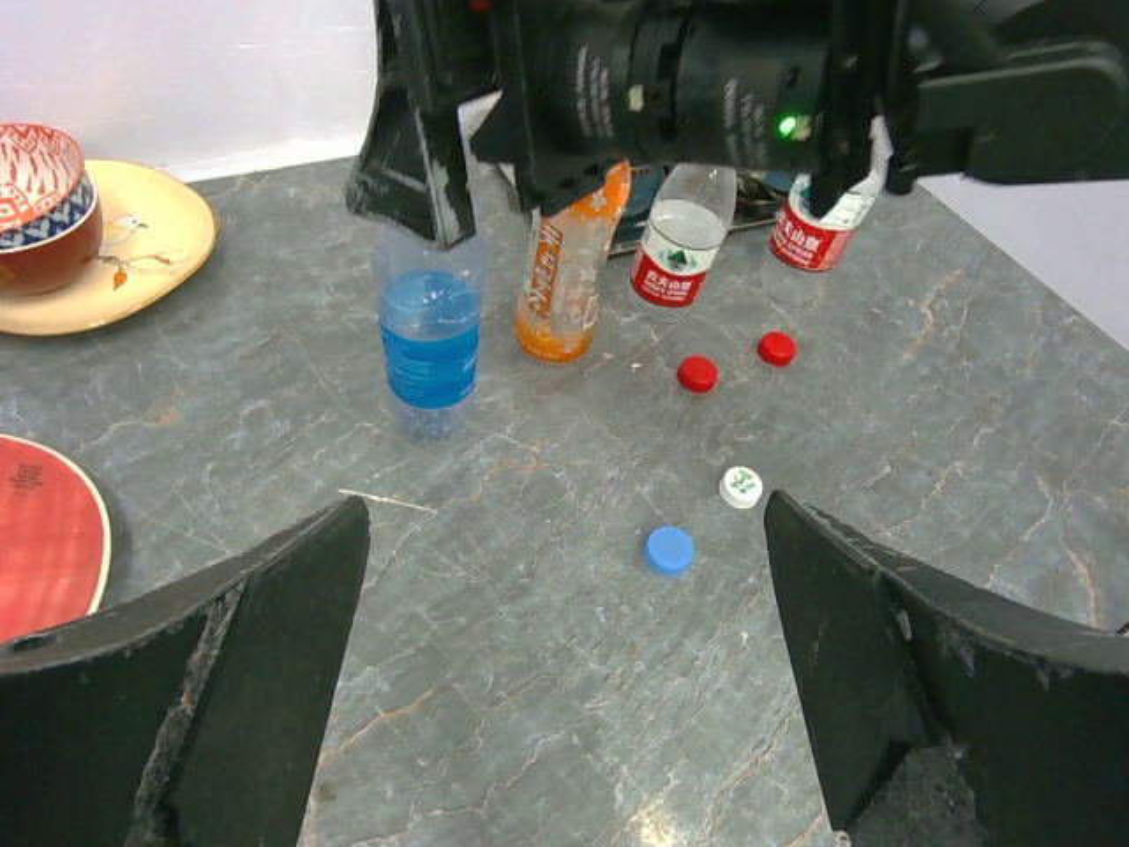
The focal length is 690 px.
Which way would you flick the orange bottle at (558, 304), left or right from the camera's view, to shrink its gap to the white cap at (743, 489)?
right

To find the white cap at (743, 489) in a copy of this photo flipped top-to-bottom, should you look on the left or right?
right

